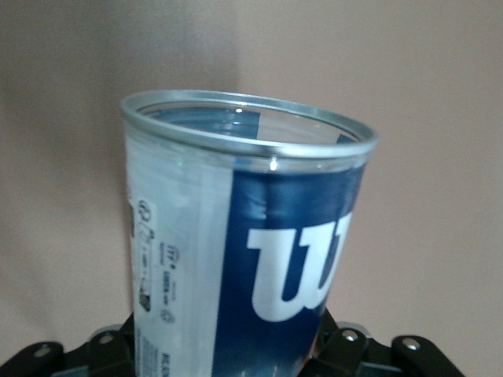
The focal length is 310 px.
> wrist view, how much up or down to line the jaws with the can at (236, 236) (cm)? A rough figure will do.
6 cm up.
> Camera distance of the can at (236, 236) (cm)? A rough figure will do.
~8 cm.
